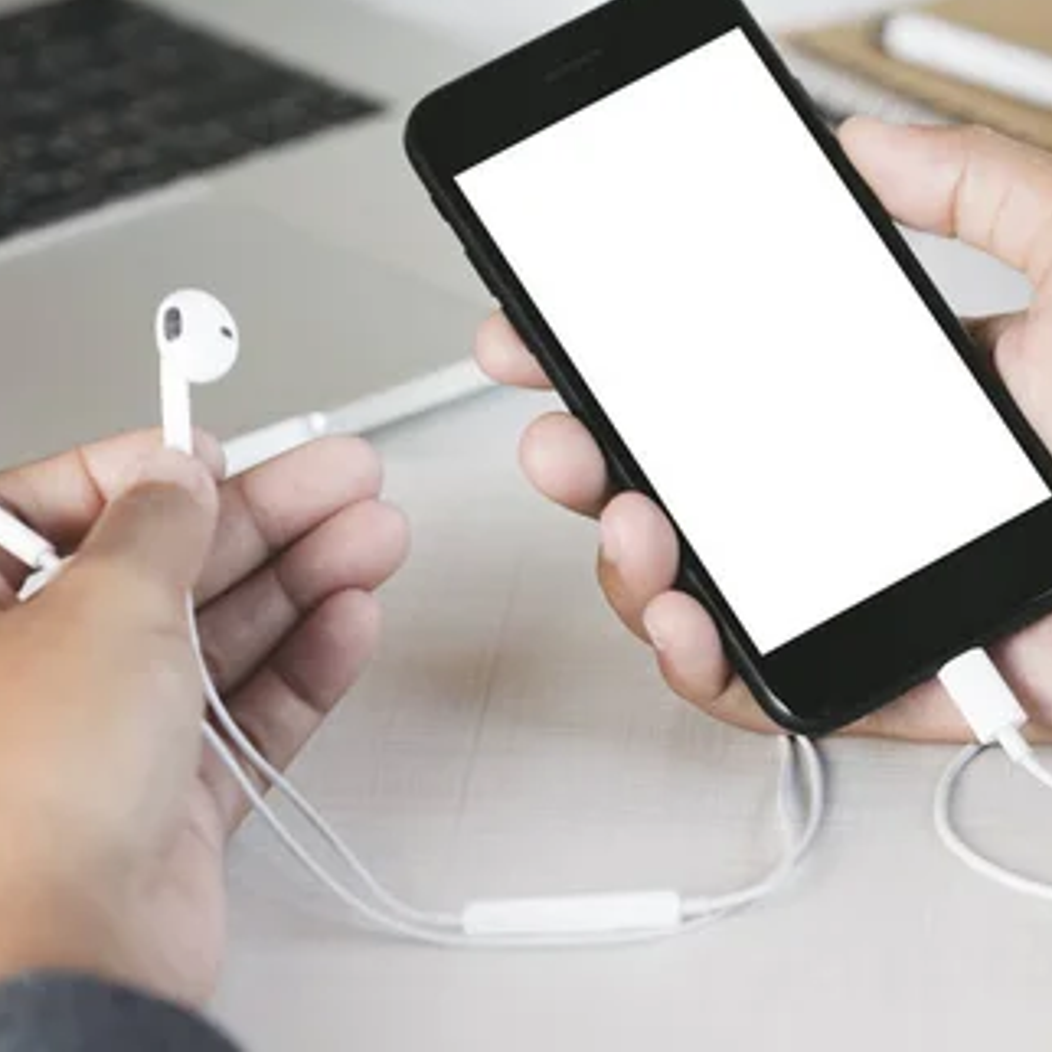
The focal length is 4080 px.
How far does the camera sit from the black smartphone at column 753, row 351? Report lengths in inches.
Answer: 30.0in
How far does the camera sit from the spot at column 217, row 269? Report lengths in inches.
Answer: 35.2in
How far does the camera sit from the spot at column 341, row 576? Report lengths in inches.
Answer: 29.7in
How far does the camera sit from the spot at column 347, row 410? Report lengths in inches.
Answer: 33.1in
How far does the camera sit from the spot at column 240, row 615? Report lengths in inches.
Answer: 29.7in
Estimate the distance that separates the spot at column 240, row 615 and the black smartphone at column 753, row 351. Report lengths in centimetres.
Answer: 10.7cm
